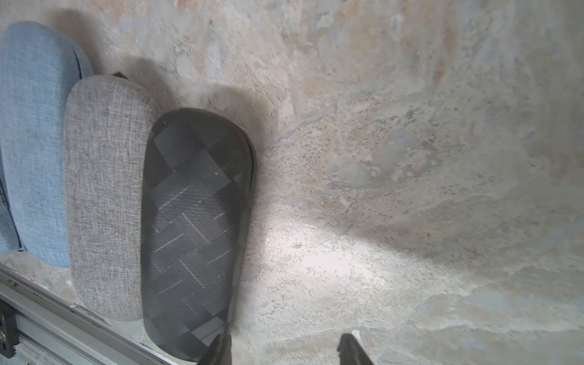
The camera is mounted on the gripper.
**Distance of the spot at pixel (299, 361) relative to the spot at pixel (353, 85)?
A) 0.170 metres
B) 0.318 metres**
A

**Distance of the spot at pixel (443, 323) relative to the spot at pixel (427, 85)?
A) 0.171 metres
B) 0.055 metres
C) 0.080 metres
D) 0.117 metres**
D

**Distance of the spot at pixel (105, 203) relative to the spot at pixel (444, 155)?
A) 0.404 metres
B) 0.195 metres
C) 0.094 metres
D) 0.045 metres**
B

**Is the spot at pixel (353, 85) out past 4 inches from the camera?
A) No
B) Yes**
B

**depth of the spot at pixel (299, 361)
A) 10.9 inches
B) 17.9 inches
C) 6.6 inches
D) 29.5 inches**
C

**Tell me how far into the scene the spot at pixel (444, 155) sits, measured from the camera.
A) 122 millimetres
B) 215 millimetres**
A

